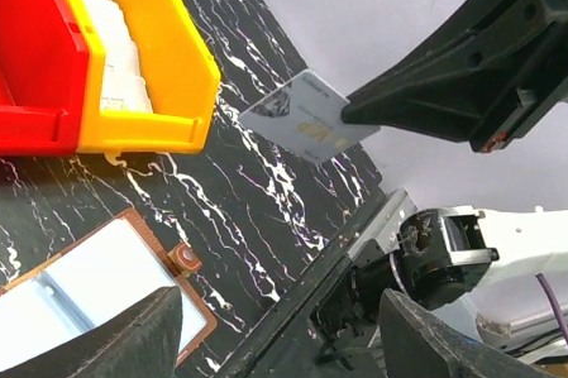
To tow the yellow bin at pixel (177, 66) closer to the centre of the photo, which side of it should the rope be tied to, right or left? right
Would the yellow bin at pixel (177, 66) mostly fit inside a crop of the image's left half? yes
